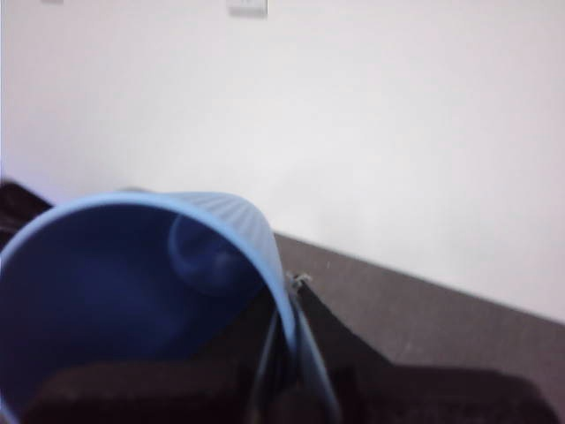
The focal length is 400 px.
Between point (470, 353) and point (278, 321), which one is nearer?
point (278, 321)

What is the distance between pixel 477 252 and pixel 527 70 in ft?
1.094

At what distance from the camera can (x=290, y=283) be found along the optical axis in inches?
4.97

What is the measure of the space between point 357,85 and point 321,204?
0.272 meters

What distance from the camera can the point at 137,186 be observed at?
1.124 meters

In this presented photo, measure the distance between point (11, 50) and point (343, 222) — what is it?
1.011 meters

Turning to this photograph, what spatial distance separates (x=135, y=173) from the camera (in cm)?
111.7

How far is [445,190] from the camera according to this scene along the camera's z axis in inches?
29.09

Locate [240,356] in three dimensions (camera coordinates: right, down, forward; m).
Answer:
(-0.010, 0.030, 0.083)

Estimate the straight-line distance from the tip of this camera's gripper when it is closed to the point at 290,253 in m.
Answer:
0.772

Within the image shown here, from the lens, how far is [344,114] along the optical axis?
75.7 cm

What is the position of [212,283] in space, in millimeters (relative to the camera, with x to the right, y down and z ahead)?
(-41, 39, 211)

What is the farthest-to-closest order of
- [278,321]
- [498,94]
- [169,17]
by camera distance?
[169,17], [498,94], [278,321]

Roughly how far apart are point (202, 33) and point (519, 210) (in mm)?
681

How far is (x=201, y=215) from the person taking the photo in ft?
0.319

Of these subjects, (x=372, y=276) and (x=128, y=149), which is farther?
(x=128, y=149)

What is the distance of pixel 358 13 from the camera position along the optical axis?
662 millimetres

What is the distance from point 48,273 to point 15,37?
121.6cm

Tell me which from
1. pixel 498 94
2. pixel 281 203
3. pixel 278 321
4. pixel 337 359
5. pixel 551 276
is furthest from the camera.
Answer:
pixel 281 203

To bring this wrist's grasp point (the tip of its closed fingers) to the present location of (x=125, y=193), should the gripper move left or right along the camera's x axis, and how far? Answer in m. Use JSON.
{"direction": "left", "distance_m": 0.040}

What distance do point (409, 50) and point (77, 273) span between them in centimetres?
65.0

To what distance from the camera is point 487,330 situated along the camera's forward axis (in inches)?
28.14

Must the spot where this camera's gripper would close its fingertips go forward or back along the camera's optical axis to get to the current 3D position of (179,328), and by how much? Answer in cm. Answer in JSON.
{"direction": "forward", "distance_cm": 4.7}

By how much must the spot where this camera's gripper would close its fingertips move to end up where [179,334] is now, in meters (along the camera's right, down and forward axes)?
(-0.049, 0.029, 0.045)

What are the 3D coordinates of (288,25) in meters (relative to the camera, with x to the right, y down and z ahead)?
(-0.003, -0.334, 0.718)

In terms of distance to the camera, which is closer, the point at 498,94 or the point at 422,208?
the point at 498,94

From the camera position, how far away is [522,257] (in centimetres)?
72.8
